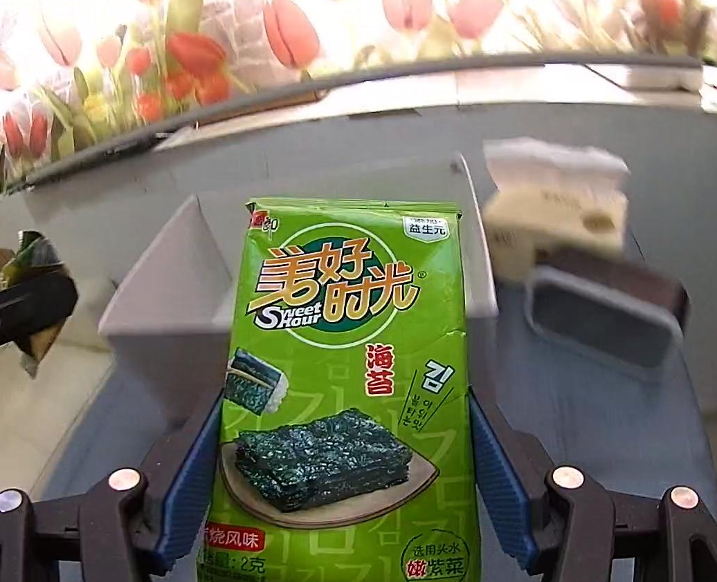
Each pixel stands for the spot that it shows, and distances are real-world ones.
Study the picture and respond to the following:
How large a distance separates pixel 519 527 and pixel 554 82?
1.940 ft

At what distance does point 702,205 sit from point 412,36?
47.0cm

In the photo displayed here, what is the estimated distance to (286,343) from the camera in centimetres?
11.8

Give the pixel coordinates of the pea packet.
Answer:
(36, 249)

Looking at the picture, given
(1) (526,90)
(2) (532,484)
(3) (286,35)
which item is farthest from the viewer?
(1) (526,90)

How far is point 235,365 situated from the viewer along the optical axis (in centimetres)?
11.3

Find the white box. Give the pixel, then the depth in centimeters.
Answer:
[171,305], 38.3 centimeters

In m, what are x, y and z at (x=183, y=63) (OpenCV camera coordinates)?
(-0.231, -0.302, 0.473)

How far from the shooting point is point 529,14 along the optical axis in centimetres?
38.6

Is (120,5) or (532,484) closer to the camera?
(532,484)

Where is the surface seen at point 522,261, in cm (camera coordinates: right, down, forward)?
(15.4, -2.7, 37.8)

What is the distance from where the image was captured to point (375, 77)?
46.8 centimetres

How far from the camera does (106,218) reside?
729 mm

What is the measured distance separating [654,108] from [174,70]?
0.633 metres

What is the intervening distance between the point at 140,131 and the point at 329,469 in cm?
60.6

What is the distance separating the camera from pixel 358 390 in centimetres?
11.2

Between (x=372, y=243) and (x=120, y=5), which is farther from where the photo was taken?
(x=120, y=5)

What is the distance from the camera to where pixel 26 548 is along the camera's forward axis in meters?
0.047

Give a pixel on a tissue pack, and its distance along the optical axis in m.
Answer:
(558, 208), 0.350 m

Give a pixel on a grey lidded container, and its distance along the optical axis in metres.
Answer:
[600, 325], 0.297 metres

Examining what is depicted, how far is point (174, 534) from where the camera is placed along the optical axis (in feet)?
0.219
